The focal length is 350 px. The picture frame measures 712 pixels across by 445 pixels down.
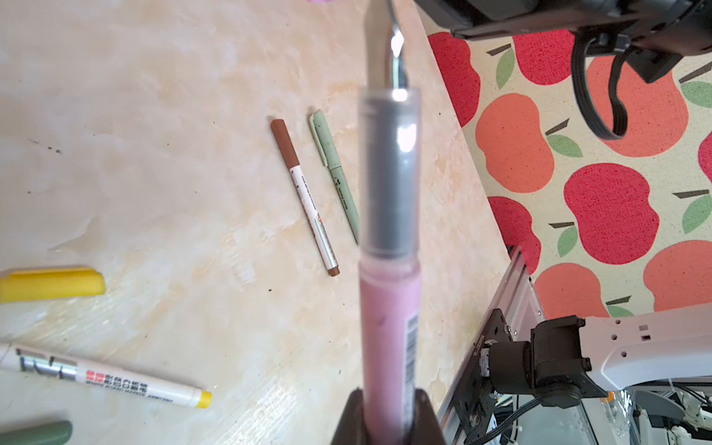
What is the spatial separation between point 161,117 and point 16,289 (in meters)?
0.12

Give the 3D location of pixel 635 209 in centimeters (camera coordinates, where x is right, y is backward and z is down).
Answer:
(49.8, -58.8, -2.1)

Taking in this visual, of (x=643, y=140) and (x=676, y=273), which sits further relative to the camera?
(x=676, y=273)

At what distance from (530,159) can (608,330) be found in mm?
374

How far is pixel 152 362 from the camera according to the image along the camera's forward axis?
0.22 m

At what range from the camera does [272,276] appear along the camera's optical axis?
29.3cm

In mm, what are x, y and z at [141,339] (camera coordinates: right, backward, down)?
(-123, -221, 62)

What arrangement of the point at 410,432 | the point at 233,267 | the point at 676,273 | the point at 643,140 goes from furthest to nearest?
the point at 676,273
the point at 643,140
the point at 233,267
the point at 410,432

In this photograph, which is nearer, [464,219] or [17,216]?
[17,216]

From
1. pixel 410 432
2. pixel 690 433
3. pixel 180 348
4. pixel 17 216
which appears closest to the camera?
pixel 410 432

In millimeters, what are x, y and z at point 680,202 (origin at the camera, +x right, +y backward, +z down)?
(544, -548, -31)

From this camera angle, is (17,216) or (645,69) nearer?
(645,69)

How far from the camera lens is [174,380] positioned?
229 millimetres

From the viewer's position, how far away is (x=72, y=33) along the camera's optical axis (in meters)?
0.23

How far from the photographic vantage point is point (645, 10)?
92 mm

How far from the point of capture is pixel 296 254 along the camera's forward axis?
315mm

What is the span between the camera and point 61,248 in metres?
0.20

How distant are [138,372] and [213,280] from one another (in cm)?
6.4

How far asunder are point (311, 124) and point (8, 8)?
0.21 metres

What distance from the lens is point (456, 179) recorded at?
58.8 centimetres

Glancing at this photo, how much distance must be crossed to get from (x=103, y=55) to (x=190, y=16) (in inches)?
3.19

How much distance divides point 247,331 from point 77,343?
0.10 m

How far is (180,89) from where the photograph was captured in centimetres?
27.1
